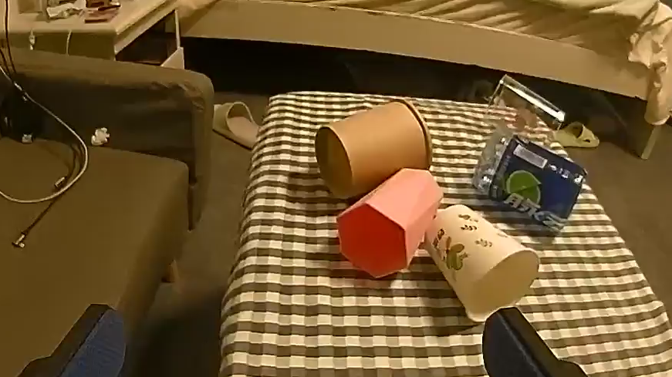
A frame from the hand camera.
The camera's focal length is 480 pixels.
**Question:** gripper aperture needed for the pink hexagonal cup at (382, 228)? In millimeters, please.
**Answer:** 59 millimeters

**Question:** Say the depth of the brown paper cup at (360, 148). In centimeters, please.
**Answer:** 42.6 centimeters

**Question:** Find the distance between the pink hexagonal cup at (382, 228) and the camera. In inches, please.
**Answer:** 14.3 inches

